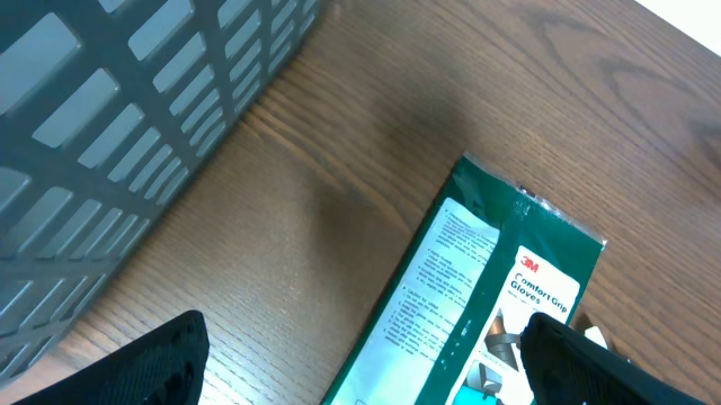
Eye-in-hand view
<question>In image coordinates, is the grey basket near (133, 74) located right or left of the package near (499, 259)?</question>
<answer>left</answer>
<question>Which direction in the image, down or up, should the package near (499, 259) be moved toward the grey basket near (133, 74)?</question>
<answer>up</answer>
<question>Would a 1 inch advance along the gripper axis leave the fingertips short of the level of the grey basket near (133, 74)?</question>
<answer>yep</answer>
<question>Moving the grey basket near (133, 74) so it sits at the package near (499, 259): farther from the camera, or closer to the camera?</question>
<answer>farther</answer>
